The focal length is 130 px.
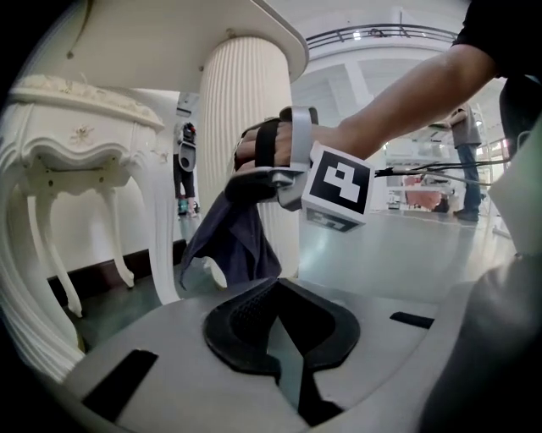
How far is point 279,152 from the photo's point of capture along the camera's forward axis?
129 mm

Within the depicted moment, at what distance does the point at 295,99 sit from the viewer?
251.2cm

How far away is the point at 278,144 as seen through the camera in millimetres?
131

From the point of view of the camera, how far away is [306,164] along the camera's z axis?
0.116 meters

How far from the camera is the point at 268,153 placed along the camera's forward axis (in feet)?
0.433

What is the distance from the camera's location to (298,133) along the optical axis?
0.383 feet

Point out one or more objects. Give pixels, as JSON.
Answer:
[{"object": "hanging cloth", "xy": [237, 241]}]

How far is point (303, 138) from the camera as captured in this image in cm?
11.6

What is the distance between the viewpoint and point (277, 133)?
134 millimetres

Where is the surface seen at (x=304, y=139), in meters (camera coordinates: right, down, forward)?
(0.031, -0.076, 0.116)
